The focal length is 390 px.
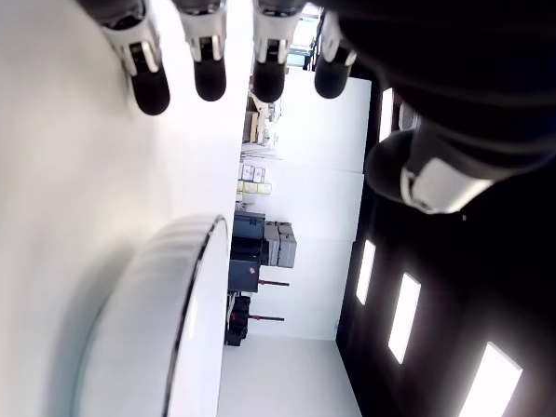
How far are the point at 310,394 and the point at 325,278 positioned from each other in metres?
1.237

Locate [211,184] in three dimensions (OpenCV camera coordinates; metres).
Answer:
(-0.055, -0.020, 0.325)

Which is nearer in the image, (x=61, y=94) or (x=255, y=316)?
(x=61, y=94)

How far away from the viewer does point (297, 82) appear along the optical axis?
11.985ft

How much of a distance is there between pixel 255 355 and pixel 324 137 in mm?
2217

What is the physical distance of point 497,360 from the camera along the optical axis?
174.4 cm

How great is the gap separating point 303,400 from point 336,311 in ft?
3.860

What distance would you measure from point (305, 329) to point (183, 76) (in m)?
4.072

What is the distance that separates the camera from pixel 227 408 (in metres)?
2.867

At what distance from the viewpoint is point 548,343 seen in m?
1.630

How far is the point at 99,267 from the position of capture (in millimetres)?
106

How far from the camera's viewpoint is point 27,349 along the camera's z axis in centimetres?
6.6

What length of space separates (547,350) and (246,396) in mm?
2426

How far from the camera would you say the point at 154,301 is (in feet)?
0.270

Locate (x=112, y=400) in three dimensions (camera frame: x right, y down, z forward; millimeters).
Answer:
(-35, 41, 69)

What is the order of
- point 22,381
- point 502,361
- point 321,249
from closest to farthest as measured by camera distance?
1. point 22,381
2. point 502,361
3. point 321,249

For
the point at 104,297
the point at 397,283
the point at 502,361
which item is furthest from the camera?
the point at 397,283

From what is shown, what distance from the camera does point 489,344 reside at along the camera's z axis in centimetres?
185.8

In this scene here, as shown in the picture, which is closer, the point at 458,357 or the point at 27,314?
the point at 27,314

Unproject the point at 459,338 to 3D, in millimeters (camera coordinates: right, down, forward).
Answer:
(1268, 902, 2355)

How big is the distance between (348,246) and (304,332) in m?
1.037

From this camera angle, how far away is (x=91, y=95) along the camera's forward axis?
87 millimetres

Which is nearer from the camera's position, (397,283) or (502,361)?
(502,361)
